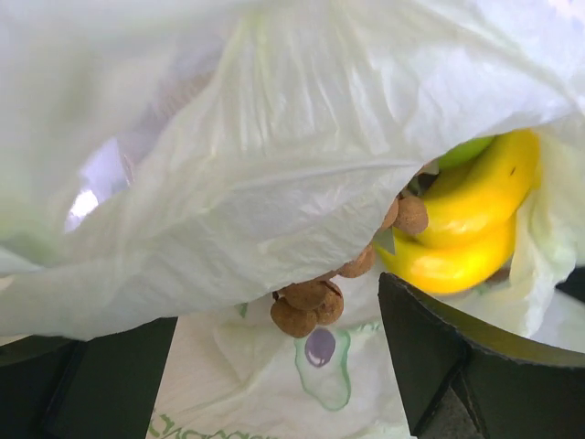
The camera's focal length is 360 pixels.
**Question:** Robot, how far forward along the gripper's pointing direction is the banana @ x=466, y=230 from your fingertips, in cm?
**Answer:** 5.6

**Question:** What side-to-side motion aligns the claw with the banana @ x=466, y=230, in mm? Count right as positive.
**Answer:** +109

